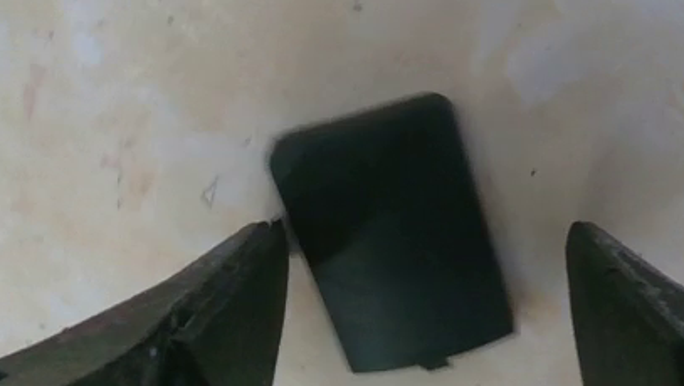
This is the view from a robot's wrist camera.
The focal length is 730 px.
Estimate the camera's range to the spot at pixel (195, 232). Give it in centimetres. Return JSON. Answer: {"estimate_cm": 15.8}
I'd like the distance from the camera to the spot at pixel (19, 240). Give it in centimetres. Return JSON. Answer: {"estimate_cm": 16.3}
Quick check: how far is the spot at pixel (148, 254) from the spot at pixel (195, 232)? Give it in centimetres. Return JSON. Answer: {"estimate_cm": 1.2}
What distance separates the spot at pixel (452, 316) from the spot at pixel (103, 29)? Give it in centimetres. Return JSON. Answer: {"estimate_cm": 9.1}
